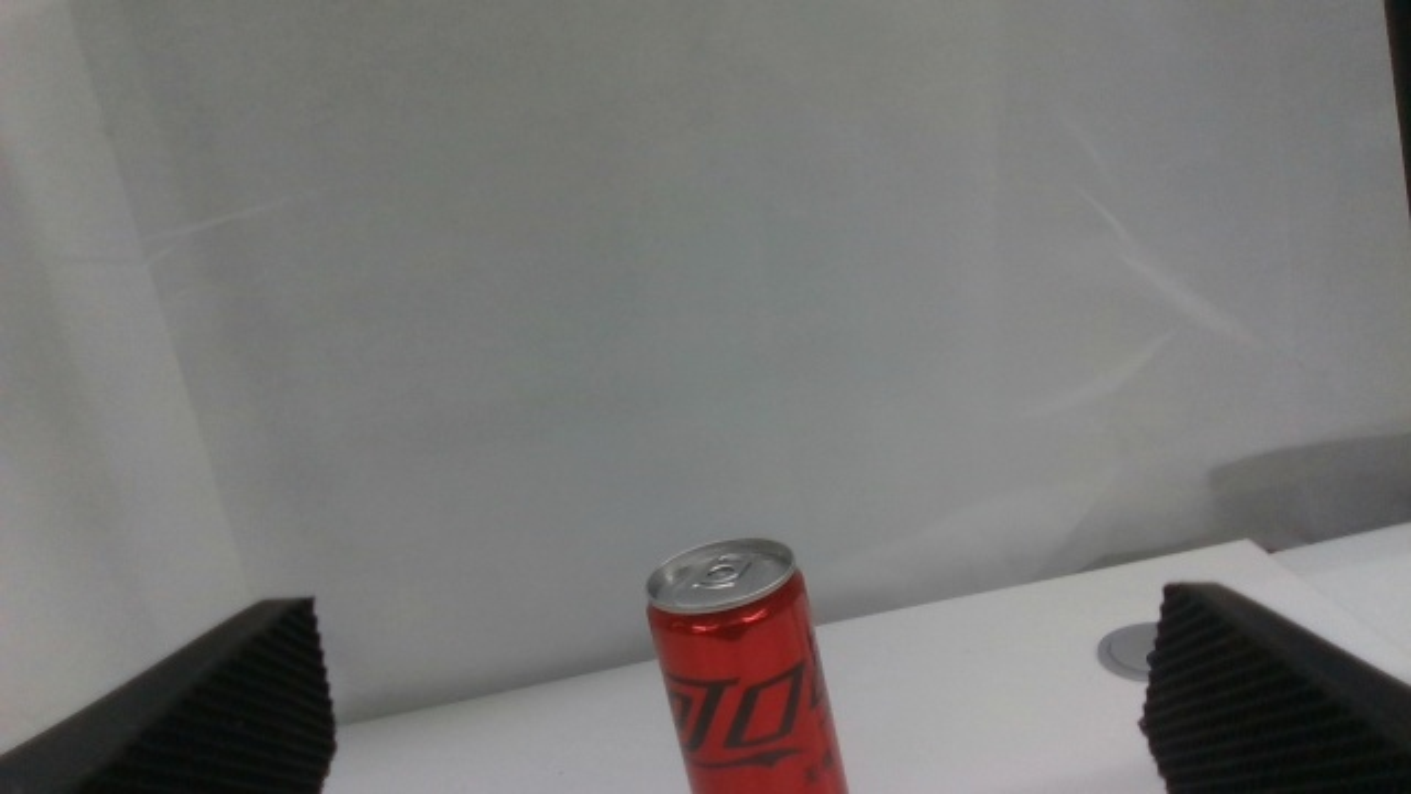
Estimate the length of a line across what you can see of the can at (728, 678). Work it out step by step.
True size ≈ 4.9 cm
Edge pixels: (666, 691), (818, 660)
Size in the image = sqrt((818 - 666)^2 + (691 - 660)^2) = 155 px
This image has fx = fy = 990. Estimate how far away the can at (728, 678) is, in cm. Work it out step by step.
Distance = focal length * true size / size in the image = 990 * 4.9 / 155 = 31.3 cm
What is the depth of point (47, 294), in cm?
54.3
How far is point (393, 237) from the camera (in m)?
0.547
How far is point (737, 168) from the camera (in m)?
0.548
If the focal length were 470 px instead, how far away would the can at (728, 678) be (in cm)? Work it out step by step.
Distance = focal length * true size / size in the image = 470 * 4.9 / 155 = 14.9 cm
